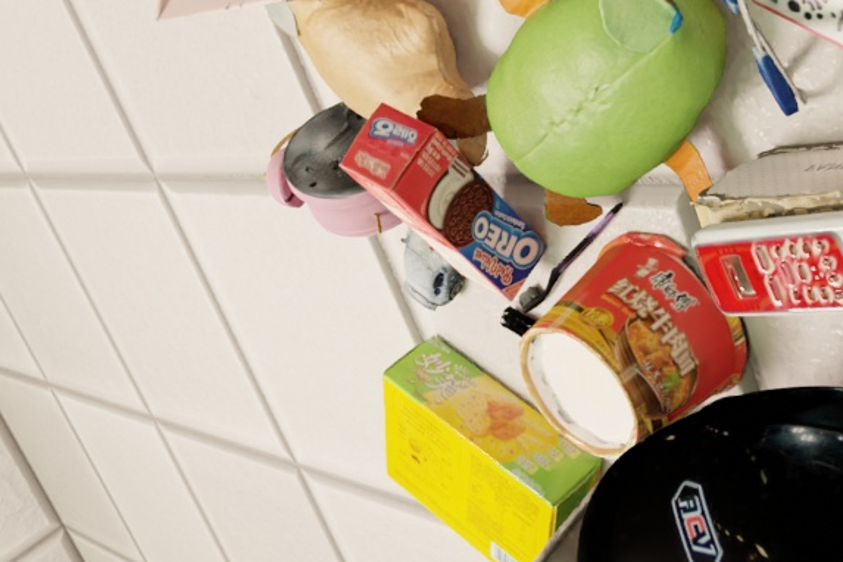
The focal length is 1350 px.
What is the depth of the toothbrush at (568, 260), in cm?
102.9
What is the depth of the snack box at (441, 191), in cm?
98.4
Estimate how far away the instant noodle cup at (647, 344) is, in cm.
95.5
